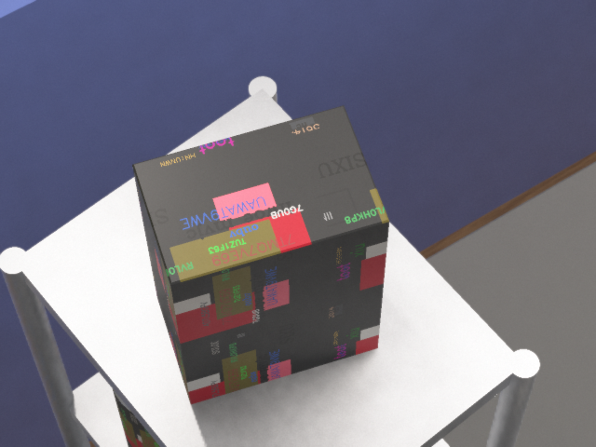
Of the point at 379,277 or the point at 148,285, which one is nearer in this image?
the point at 379,277

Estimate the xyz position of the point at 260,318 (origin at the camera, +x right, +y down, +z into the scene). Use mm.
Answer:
(-19, 47, 832)

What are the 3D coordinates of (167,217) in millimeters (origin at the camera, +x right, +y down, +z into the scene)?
(-61, -3, 784)

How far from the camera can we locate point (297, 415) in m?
0.90

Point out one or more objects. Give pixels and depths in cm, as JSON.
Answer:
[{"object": "box", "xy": [265, 251], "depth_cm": 77.5}]

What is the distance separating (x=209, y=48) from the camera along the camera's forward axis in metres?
1.56

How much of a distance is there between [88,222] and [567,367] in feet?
1.82

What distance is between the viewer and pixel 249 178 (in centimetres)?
79.3

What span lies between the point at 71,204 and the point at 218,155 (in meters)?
0.86

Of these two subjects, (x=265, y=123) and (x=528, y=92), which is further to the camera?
(x=528, y=92)

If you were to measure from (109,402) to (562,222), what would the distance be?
19.10 inches

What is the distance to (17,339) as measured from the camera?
71.03 inches

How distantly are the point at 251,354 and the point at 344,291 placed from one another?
6.6 cm

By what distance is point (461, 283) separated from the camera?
4.633 feet

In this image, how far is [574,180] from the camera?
57.36 inches

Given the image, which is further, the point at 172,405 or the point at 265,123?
the point at 265,123

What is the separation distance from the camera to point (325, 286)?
823 mm

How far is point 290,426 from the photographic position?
895mm
